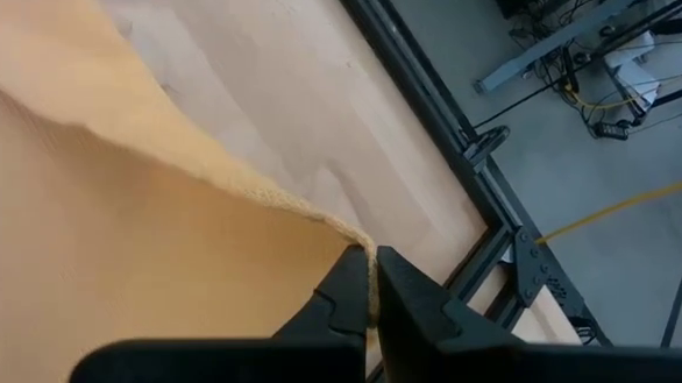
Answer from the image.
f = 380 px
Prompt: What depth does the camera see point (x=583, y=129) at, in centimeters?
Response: 234.6cm.

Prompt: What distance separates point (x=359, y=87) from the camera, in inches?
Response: 14.3in.

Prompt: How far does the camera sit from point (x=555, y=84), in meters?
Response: 2.309m.

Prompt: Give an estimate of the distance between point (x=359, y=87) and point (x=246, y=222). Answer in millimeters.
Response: 186mm.

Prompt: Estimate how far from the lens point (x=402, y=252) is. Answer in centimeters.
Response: 33.9cm.

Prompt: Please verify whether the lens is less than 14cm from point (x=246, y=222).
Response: No.

